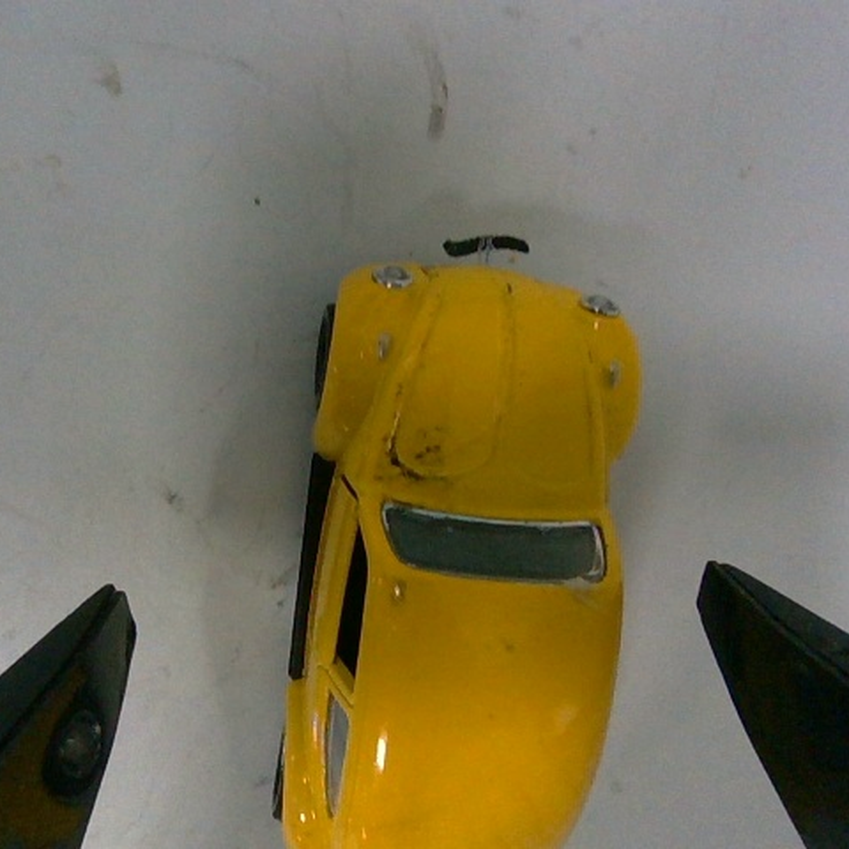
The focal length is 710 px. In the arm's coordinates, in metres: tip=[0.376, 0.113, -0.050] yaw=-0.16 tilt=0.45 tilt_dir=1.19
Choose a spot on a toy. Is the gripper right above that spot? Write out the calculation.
Toy: pixel (455, 658)
Going straight down, the gripper lands at: (383, 591)
Offset right in the image ~ 0.005 m
Offset up in the image ~ -0.001 m
Image right, in the arm's axes = (cos(yaw), sin(yaw)) = (cos(-0.16), sin(-0.16)) = (0.987, -0.159)
Image up, in the arm's axes = (-sin(yaw), cos(yaw)) = (0.159, 0.987)
Move = offset right * image right + offset up * image up = 0.005 * (0.987, -0.159) + (-0.001) * (0.159, 0.987) = (0.005, -0.002) m
Target = tip + move = (0.376, 0.113) + (0.005, -0.002) = (0.381, 0.111) m
Distance to move = sqrt(0.005**2 + (-0.002)**2) = 0.005 m
Lined up (within 0.02 m)? 0.005 < 0.02, so yes
